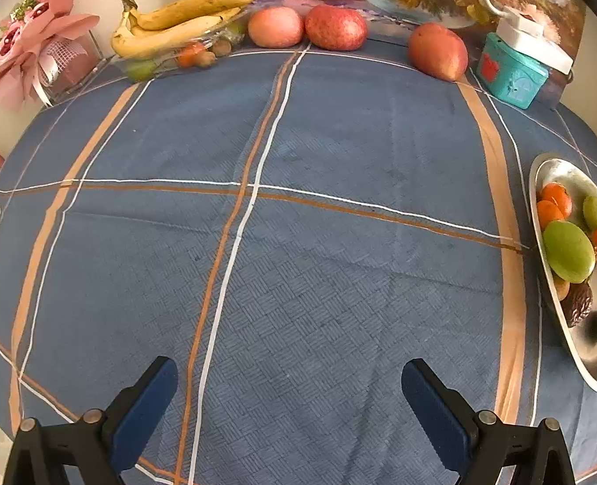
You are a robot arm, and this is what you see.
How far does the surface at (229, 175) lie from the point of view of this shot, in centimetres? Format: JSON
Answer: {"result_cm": 19.3}
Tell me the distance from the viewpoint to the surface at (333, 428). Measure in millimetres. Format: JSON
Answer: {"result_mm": 121}
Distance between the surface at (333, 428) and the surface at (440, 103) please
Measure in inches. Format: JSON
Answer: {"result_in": 11.6}
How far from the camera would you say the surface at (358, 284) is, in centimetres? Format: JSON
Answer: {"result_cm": 15.6}
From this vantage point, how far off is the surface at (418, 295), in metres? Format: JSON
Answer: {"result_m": 0.151}
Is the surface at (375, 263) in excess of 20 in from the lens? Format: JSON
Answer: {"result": false}
